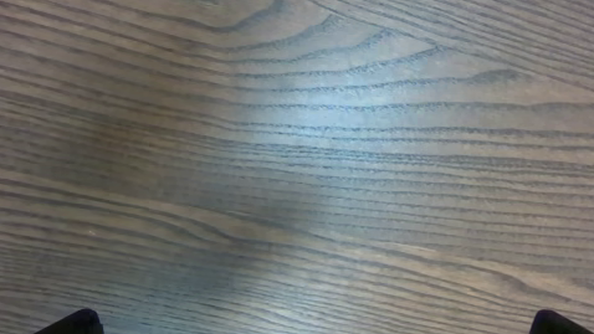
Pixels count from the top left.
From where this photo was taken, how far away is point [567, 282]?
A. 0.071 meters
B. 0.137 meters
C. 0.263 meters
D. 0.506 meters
C
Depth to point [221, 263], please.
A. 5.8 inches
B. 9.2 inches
B
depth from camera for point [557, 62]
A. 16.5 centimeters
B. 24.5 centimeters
B
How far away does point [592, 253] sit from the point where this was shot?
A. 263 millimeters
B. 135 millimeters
A
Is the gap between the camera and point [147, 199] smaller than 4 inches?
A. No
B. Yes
A
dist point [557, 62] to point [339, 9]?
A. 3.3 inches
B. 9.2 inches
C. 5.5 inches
C
